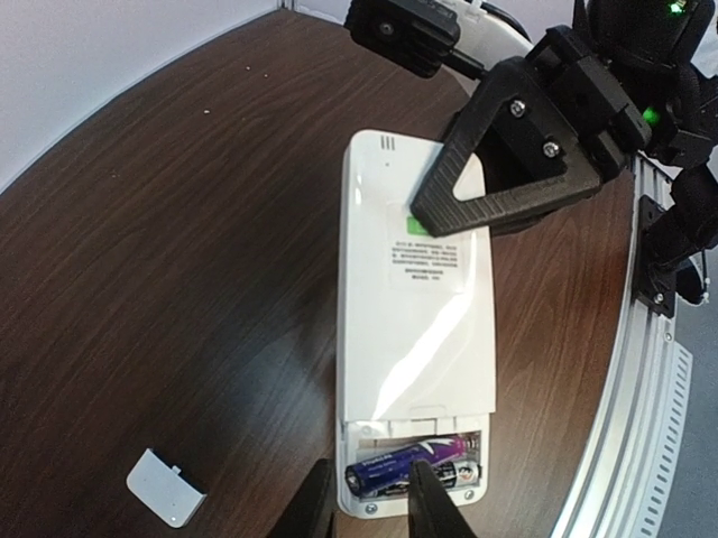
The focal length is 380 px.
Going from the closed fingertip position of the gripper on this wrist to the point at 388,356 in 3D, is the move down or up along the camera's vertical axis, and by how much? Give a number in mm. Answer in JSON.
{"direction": "up", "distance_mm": 30}

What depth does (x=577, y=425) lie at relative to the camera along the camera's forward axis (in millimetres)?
284

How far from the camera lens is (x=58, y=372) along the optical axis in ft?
0.798

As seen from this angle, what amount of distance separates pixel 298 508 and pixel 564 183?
137mm

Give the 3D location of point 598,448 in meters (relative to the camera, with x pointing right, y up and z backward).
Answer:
(0.208, -0.152, -0.275)

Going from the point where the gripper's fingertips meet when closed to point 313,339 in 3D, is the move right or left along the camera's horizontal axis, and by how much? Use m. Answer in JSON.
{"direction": "left", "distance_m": 0.044}

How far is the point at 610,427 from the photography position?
0.937ft

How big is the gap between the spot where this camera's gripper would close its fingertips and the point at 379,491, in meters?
0.020

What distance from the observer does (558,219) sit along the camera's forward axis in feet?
1.307

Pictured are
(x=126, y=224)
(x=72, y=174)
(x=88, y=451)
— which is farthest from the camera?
(x=72, y=174)

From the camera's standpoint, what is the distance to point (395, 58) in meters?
0.169

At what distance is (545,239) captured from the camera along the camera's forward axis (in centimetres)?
37.9

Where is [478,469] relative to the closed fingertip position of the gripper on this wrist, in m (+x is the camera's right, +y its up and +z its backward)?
(0.038, -0.013, -0.025)

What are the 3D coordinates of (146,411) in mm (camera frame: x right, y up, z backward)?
(-171, -101, -246)

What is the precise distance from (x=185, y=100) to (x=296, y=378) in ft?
1.282

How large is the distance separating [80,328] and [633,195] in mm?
691

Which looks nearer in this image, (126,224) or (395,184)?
(395,184)

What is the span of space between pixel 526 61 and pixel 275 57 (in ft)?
1.559

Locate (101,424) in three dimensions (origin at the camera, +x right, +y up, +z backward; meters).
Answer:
(-0.211, -0.114, -0.233)

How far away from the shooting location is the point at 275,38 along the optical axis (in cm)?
52.0

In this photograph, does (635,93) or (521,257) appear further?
(521,257)

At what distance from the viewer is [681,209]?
0.325 meters

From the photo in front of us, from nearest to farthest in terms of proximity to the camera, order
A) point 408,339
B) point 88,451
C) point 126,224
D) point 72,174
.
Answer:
point 408,339 < point 88,451 < point 126,224 < point 72,174

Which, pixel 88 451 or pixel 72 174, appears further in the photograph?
pixel 72 174

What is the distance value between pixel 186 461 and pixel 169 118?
39.2cm

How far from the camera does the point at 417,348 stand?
11.7 cm

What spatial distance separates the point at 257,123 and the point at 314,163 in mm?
97
